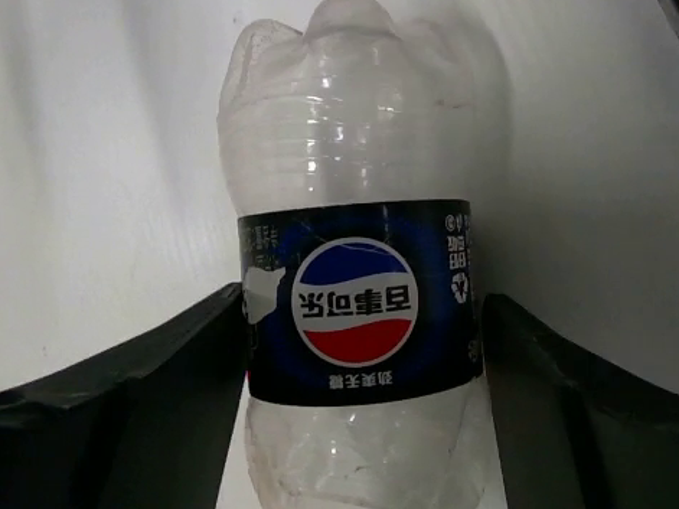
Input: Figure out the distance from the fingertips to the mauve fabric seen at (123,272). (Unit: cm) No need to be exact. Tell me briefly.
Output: I don't see the mauve fabric anywhere in the frame.
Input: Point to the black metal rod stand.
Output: I can't see the black metal rod stand here.
